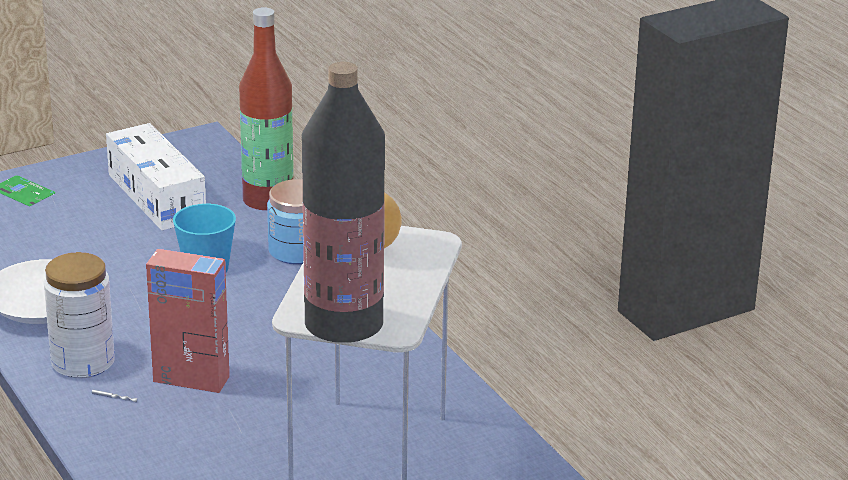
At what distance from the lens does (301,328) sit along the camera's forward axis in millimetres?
2248

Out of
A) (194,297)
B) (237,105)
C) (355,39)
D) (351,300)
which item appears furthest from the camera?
(355,39)

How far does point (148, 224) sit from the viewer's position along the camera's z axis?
9.683ft

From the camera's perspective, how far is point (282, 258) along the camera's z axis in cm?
285.5

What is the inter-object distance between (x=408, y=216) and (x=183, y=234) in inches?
59.97

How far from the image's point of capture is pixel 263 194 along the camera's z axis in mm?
2979

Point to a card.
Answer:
(24, 190)

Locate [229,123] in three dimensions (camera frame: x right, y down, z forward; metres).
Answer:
(-0.443, -0.265, 4.628)

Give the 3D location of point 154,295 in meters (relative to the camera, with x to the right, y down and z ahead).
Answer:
(-0.336, 0.069, 2.535)

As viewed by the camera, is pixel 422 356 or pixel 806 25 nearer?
pixel 422 356

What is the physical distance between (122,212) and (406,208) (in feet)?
4.541

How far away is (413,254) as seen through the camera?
94.09 inches

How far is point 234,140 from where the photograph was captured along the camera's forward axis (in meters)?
3.182

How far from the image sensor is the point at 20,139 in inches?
176.29

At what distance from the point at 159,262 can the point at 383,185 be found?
18.13 inches

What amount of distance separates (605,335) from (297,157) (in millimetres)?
942

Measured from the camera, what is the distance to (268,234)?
2866 mm

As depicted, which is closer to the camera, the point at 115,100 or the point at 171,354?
the point at 171,354
